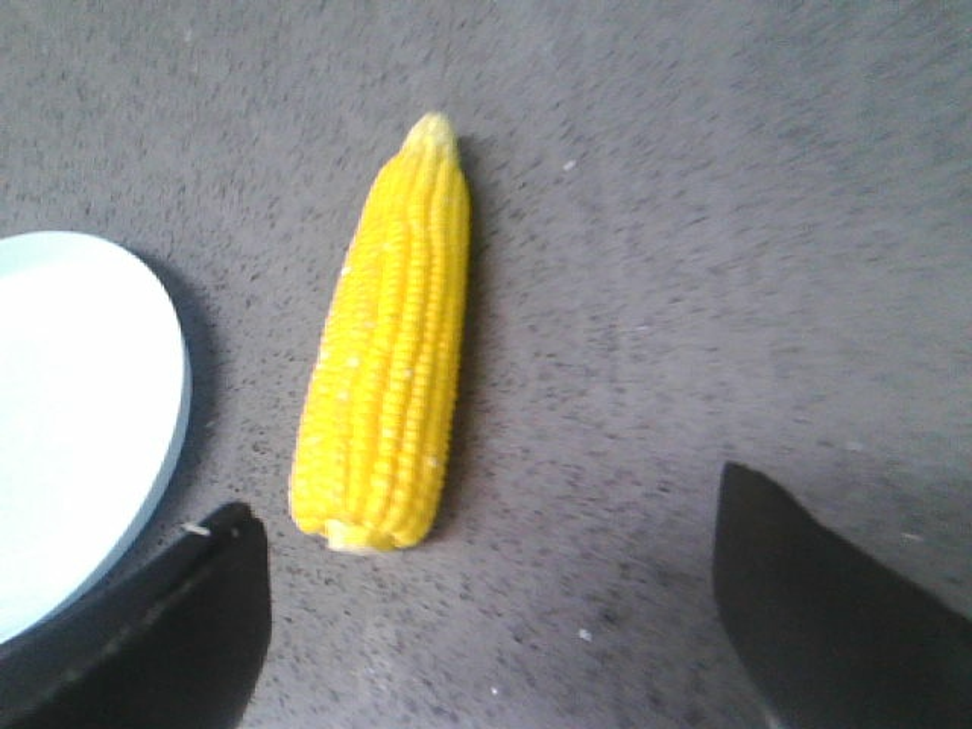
Q: Could you estimate how far the corn is from the gripper's fingertips in each direction? Please give signed x, y, z in centimetres, where the axes are x right, y down, z forward.
A: (-3.8, -0.2, 12.3)
